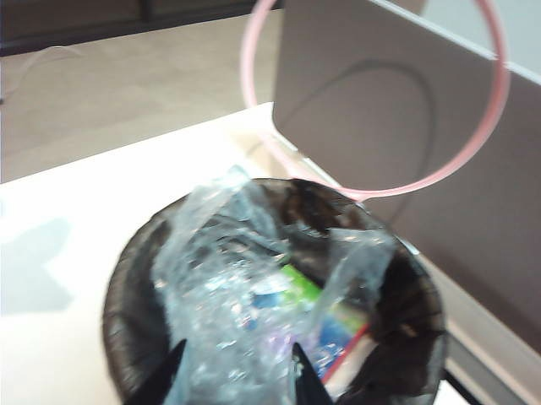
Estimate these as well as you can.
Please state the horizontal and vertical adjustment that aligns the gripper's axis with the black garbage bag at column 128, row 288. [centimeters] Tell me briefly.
Go 10.0 centimeters to the left and 11.8 centimeters down.

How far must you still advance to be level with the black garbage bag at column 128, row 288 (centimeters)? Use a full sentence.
Along the gripper's pointing direction, the black garbage bag at column 128, row 288 lies ahead of the fingertips by 14.0 centimeters.

